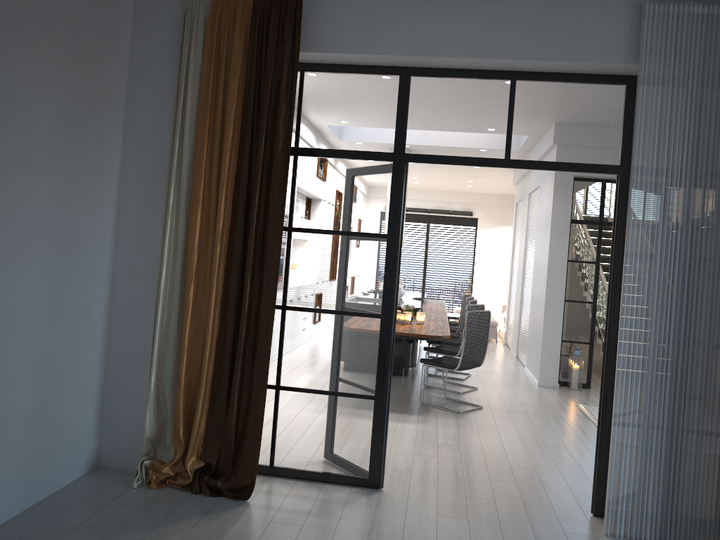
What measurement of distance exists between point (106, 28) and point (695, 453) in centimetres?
418

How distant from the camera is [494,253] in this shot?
16.2 m

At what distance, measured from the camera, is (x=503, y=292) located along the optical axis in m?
16.2

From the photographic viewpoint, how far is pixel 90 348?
3.81 metres

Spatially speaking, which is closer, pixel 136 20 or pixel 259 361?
pixel 259 361

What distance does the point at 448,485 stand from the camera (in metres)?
4.14

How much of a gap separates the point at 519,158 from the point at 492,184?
10.7m

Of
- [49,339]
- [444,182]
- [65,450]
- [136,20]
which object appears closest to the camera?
[49,339]

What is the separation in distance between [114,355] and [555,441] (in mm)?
3691

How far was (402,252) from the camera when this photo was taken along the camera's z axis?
16.7 metres

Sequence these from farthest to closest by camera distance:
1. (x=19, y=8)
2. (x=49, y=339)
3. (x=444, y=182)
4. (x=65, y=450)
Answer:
(x=444, y=182)
(x=65, y=450)
(x=49, y=339)
(x=19, y=8)

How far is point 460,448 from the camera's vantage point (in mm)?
4998

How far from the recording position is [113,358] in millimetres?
3983

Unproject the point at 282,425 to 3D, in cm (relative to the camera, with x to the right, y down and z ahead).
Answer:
(-51, 112, 406)

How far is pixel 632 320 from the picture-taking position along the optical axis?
11.6 feet

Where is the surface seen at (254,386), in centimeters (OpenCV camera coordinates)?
(-62, 78, 365)

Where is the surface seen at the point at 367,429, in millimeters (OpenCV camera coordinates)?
(47, 1125, 3992)

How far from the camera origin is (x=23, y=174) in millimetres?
3083

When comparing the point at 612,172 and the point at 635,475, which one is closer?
the point at 635,475

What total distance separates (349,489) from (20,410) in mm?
1952

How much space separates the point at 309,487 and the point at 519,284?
7.25 metres

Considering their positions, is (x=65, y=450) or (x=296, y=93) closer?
(x=65, y=450)

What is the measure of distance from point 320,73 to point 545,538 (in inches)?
122
